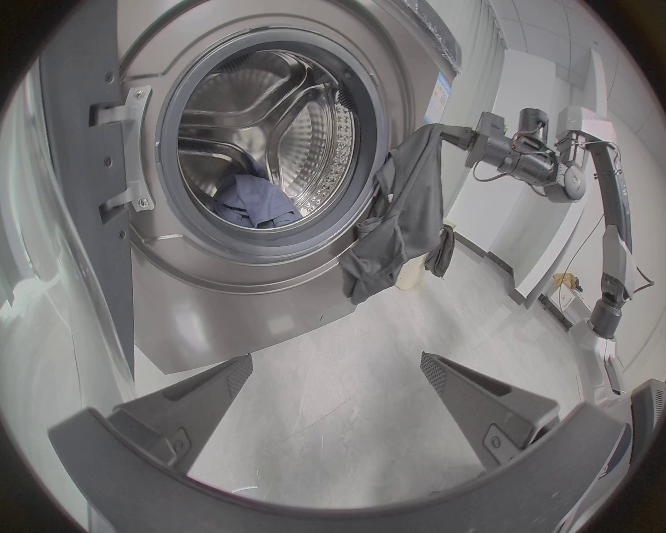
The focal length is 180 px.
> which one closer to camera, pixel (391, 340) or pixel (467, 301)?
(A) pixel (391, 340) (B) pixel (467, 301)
A
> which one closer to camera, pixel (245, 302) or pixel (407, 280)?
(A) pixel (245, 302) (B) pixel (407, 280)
A
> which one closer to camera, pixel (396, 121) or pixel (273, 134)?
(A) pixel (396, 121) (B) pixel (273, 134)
A
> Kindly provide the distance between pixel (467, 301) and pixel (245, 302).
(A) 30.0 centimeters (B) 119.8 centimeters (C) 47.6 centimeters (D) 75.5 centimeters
B
